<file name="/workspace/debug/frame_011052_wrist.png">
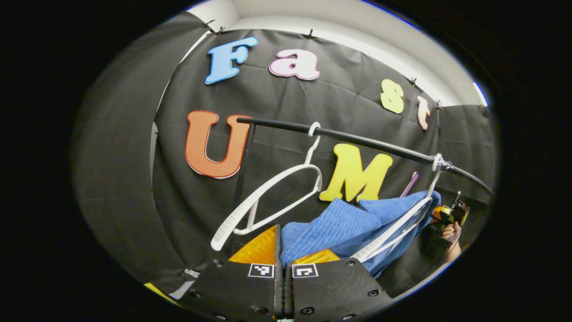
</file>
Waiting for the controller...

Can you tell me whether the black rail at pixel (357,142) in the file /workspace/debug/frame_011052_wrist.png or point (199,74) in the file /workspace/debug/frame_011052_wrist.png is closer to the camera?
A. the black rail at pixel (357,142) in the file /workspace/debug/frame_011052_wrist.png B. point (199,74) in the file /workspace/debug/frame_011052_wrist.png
A. the black rail at pixel (357,142) in the file /workspace/debug/frame_011052_wrist.png
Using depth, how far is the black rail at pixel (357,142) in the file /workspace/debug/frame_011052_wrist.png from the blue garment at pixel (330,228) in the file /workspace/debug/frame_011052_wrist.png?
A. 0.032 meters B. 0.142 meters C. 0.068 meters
B. 0.142 meters
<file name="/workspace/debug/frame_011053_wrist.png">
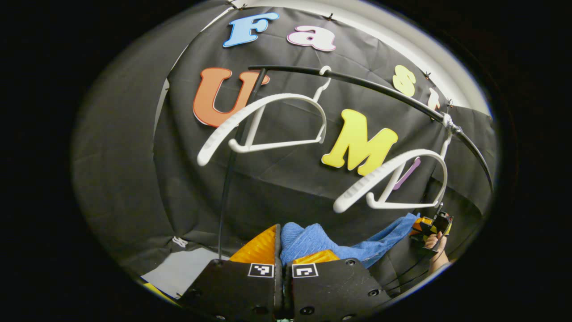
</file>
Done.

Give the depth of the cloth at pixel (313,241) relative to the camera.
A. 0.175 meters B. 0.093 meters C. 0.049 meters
B. 0.093 meters
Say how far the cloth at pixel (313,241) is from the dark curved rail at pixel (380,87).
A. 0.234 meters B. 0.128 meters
A. 0.234 meters
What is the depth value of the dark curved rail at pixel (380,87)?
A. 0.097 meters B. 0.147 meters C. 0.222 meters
B. 0.147 meters
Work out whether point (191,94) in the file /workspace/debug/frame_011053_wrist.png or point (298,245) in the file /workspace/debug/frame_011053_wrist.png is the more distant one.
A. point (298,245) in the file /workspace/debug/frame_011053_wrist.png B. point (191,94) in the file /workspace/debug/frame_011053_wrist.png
B. point (191,94) in the file /workspace/debug/frame_011053_wrist.png
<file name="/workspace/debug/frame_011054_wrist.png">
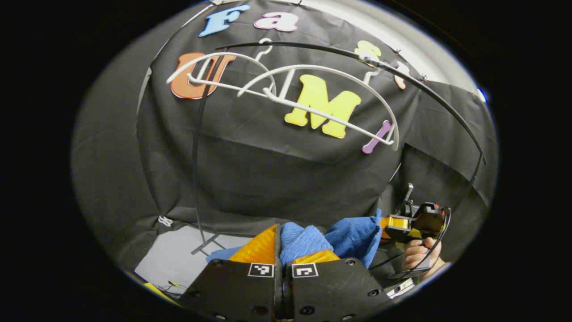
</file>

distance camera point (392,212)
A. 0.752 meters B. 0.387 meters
A. 0.752 meters
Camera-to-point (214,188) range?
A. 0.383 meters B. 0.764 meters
B. 0.764 meters
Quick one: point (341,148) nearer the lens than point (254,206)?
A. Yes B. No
A. Yes
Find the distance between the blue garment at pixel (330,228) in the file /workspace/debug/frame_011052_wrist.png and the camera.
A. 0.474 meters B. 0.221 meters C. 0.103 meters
C. 0.103 meters
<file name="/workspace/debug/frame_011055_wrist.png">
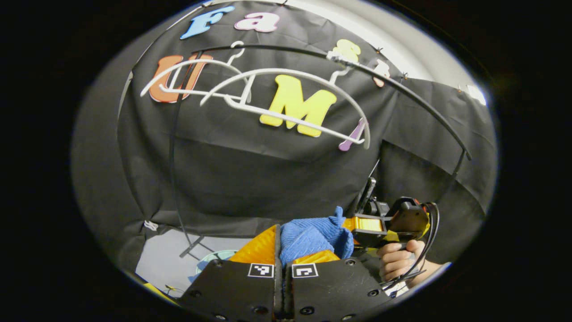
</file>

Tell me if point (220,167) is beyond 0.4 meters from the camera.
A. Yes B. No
A. Yes
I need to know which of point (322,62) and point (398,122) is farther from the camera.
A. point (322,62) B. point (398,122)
B. point (398,122)
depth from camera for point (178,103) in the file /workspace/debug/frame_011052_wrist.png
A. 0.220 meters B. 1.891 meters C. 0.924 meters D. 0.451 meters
D. 0.451 meters
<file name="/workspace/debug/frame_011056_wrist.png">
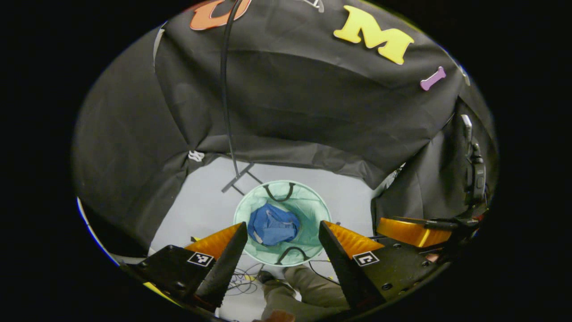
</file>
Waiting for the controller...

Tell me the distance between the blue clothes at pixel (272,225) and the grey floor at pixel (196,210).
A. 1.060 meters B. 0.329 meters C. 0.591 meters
C. 0.591 meters
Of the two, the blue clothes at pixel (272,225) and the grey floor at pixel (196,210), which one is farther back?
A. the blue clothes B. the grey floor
B. the grey floor
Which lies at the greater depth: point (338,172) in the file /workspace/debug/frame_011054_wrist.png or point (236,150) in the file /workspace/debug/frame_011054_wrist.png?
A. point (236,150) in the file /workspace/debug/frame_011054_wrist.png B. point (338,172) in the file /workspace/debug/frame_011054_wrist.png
B. point (338,172) in the file /workspace/debug/frame_011054_wrist.png
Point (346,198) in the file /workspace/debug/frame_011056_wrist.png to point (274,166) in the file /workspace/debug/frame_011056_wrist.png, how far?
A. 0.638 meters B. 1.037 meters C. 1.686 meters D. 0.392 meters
A. 0.638 meters
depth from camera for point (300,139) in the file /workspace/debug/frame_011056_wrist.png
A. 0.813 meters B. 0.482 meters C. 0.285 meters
A. 0.813 meters
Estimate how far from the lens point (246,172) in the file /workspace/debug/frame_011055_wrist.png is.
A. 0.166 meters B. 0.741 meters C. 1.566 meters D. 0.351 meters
B. 0.741 meters
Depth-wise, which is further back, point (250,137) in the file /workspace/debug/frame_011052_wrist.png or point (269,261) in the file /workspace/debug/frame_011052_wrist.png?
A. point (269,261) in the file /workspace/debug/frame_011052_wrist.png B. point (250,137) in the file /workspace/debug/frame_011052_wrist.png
B. point (250,137) in the file /workspace/debug/frame_011052_wrist.png
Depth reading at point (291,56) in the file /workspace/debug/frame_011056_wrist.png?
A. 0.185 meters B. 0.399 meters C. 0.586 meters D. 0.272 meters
B. 0.399 meters
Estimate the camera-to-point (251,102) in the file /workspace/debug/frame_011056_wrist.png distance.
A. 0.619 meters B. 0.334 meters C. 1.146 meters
A. 0.619 meters
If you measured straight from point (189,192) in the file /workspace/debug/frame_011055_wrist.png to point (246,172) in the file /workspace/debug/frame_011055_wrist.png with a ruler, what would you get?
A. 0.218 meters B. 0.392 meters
B. 0.392 meters
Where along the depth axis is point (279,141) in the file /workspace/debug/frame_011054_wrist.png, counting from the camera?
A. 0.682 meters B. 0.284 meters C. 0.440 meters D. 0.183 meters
A. 0.682 meters
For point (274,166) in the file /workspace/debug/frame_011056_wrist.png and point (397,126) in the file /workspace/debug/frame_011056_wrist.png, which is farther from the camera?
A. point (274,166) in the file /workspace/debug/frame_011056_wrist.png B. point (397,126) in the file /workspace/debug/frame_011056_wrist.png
A. point (274,166) in the file /workspace/debug/frame_011056_wrist.png
